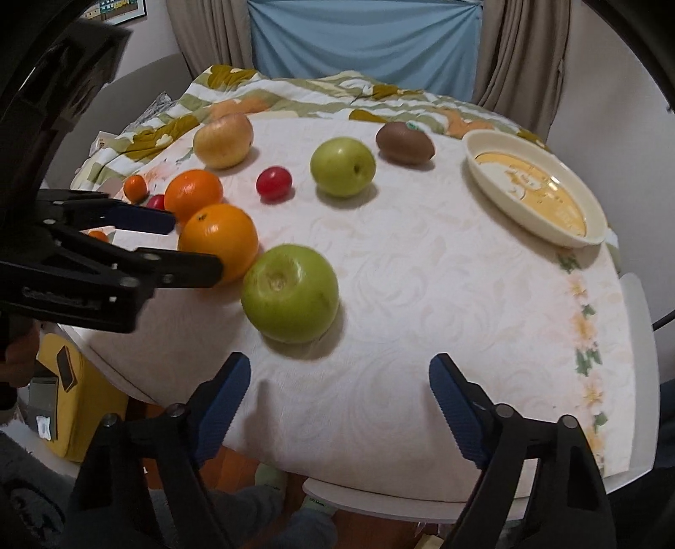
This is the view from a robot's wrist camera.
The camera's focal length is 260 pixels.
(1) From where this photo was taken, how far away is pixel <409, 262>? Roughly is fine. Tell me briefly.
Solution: The depth of pixel <409, 262> is 7 in.
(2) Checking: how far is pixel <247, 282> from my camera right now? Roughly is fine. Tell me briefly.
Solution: In camera coordinates, pixel <247, 282> has a depth of 5 in.
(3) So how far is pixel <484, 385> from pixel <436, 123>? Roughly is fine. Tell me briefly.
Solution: Going straight from pixel <484, 385> to pixel <436, 123> covers 30 in.
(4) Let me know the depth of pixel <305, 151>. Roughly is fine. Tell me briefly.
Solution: From the viewpoint of this photo, pixel <305, 151> is 10 in away.
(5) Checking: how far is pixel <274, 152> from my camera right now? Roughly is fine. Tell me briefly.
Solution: The distance between the lens and pixel <274, 152> is 11 in.
